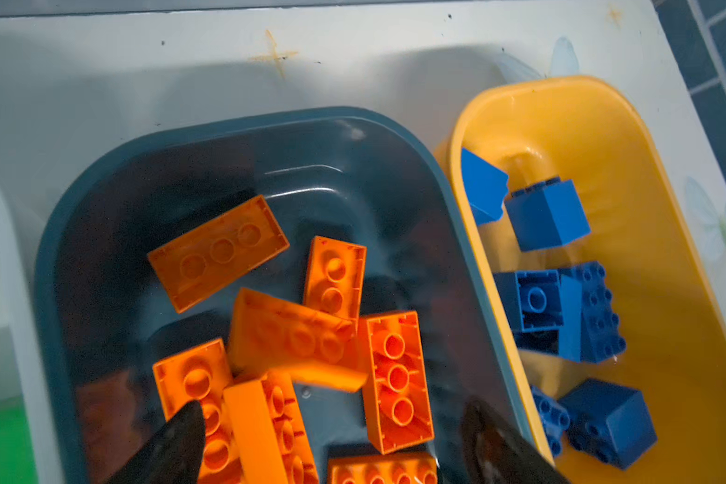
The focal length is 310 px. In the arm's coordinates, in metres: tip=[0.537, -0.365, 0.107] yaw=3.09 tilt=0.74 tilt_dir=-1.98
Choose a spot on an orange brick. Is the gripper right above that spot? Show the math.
Orange brick: pixel (211, 256)
Spot straight below the gripper: (287, 369)
Offset right in the picture ≈ -0.039 m
Offset up in the picture ≈ 0.052 m
Picture right, in the arm's axes = (cos(yaw), sin(yaw)) = (cos(3.09), sin(3.09)) = (-0.999, 0.052)
Picture up, in the arm's axes = (-sin(yaw), cos(yaw)) = (-0.052, -0.999)
Move = offset right * picture right + offset up * picture up = -0.039 * (-0.999, 0.052) + 0.052 * (-0.052, -0.999) = (0.036, -0.054) m
New position = tip + move = (0.537, -0.365) + (0.036, -0.054) = (0.573, -0.419) m
Length of the move = sqrt(0.036^2 + (-0.054)^2) = 0.065 m
Lined up (within 0.02 m)? 0.065 >= 0.02, so no
